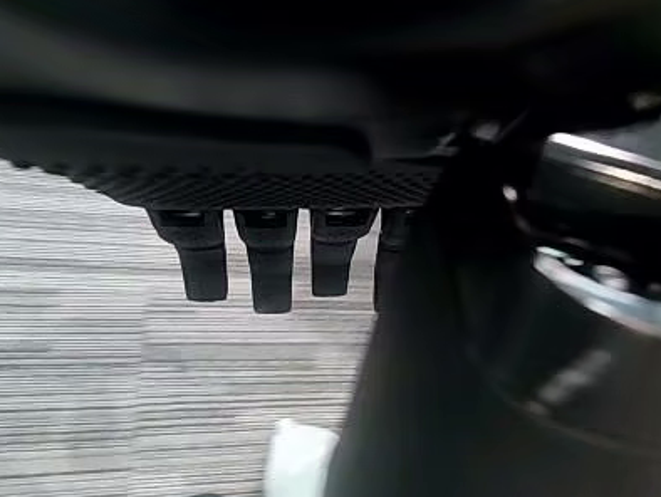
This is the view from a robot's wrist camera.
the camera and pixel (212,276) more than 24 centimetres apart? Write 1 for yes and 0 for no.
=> 0
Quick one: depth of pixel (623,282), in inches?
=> Around 2.5 inches.
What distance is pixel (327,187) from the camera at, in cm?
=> Depth: 8.4 centimetres.
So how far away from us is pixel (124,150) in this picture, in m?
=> Somewhere near 0.065 metres.
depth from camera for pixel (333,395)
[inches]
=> Its depth is about 23.7 inches.
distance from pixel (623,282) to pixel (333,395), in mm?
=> About 568 millimetres apart.
